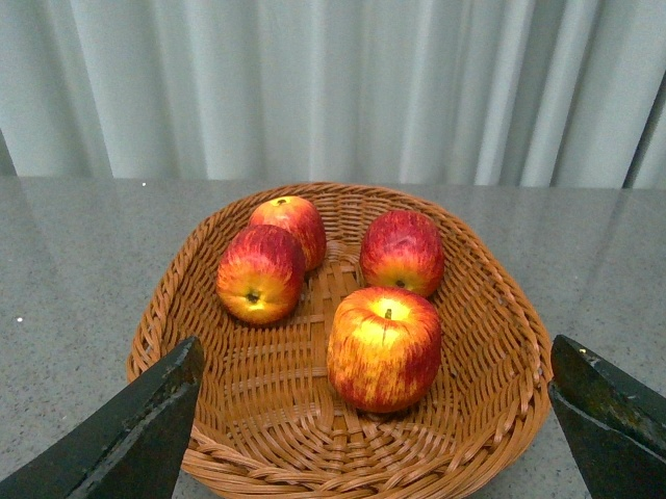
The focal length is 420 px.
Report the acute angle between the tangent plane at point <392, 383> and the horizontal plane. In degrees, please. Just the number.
82
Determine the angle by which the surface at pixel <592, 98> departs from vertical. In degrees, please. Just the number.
3
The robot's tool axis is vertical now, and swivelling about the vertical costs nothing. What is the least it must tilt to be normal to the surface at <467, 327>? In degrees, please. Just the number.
59
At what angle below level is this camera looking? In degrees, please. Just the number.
29
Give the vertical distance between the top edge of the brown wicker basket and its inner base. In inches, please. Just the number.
2
